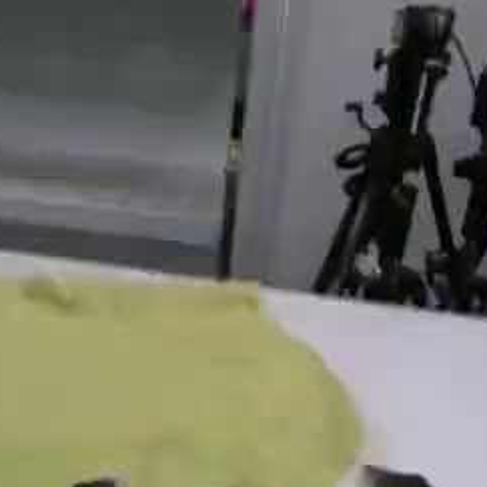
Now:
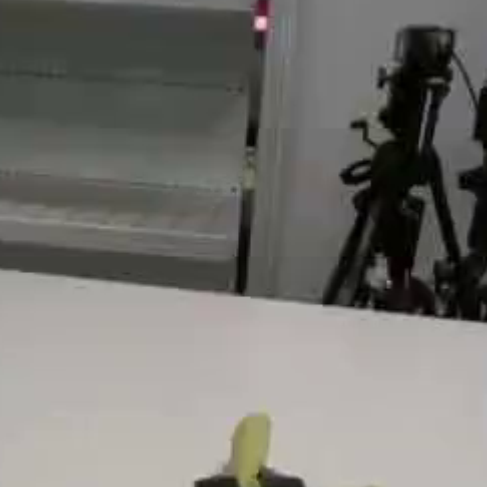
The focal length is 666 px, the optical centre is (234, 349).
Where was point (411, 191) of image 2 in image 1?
[405, 177]
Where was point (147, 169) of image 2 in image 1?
[137, 148]
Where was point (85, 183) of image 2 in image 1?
[73, 160]
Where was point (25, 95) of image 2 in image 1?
[13, 68]
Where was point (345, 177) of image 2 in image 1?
[340, 161]
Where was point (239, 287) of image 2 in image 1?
[223, 271]
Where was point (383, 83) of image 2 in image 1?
[380, 65]
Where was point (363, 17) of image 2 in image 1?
out of view
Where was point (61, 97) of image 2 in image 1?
[50, 71]
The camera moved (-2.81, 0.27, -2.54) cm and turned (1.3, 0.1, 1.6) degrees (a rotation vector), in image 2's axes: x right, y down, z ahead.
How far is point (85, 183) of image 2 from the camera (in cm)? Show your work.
Same point in image 1: (73, 160)
Lens distortion: small
With the camera's turn undone = (73, 160) rotated by (-1.3, -0.1, -1.6) degrees = (68, 181)
Shift in x = 68 - 85 = -17 px
Pixels from centre = 68 - 234 = -166 px
Depth = (focal length * move right - pixels from centre * move ahead) / shift = (666 * (-2.81) - (-166) * (-2.54)) / (-17) = (-1871.46 - 421.64) / (-17) = -2293.1 / (-17) = 134.9 cm
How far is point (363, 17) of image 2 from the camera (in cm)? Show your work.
Same point in image 1: out of view, so can't triangulate
Depth: about 137.7 cm
